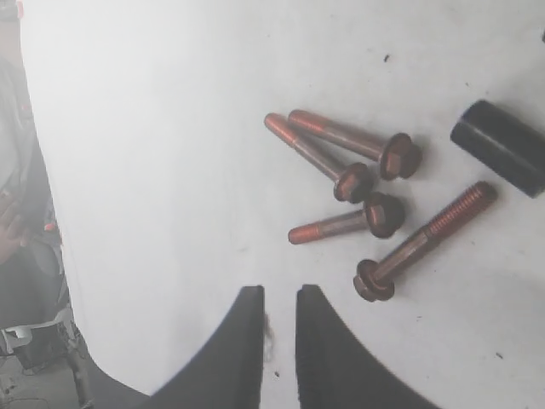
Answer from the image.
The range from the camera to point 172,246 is 348 mm.
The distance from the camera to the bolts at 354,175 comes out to 184 mm.
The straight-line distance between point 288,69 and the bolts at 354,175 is 75 mm.
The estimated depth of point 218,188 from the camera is 287 mm.
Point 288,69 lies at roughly 223 mm from the camera.
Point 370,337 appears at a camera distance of 212 mm.
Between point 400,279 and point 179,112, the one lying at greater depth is point 179,112.
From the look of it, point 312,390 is 80 mm from the camera.
